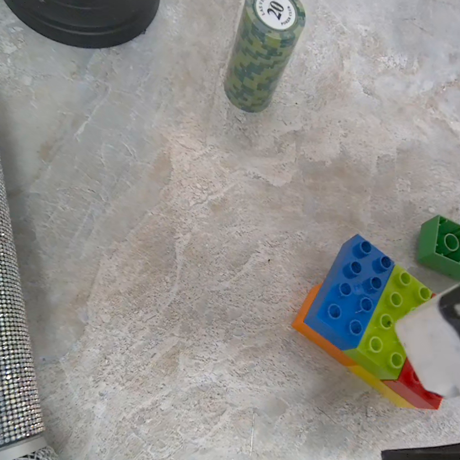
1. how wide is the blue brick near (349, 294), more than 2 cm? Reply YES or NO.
YES
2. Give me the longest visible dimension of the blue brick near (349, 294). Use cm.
~6.2 cm
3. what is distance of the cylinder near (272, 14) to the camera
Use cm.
~22.7 cm
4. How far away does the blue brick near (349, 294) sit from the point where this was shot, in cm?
~22.4 cm
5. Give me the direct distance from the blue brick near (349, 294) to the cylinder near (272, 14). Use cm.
~16.8 cm
